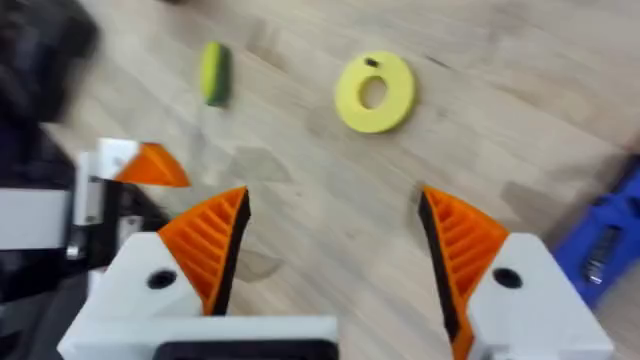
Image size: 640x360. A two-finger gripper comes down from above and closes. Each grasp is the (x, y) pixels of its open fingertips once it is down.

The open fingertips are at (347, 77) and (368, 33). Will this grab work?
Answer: No

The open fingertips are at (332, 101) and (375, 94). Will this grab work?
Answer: Yes

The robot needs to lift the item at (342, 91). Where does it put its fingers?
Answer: [[377, 92], [400, 46]]

